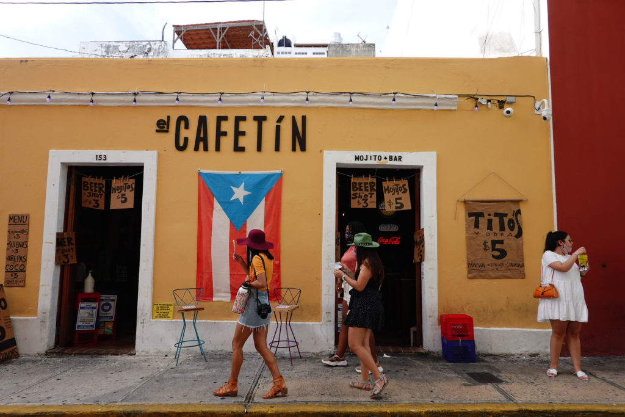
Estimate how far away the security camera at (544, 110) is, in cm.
649.2
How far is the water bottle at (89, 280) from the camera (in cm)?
693.8
